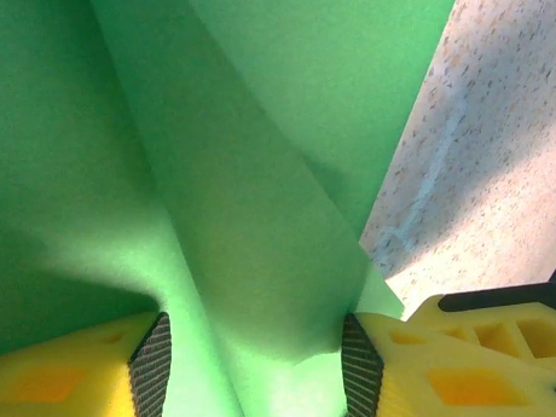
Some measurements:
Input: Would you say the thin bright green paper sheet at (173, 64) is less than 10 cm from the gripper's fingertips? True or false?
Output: true
